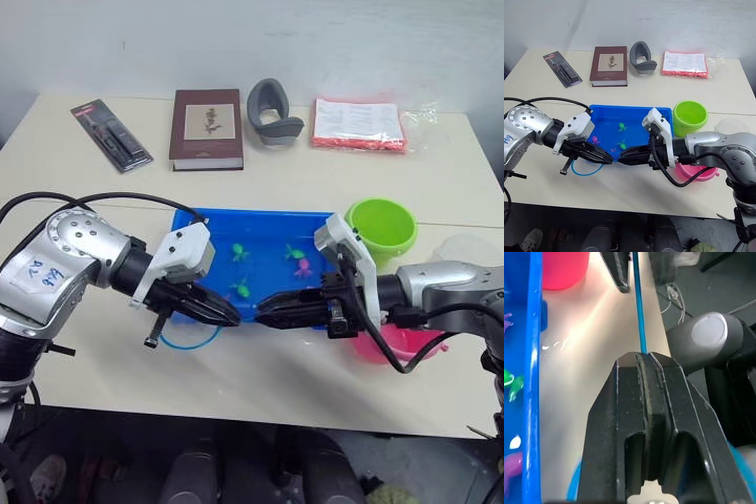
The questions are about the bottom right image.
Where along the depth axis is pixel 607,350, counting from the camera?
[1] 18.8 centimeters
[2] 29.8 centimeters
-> 2
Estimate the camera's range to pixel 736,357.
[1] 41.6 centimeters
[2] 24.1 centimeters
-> 1
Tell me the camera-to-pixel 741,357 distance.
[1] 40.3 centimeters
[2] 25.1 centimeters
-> 1
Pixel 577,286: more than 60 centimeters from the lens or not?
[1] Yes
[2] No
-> 2
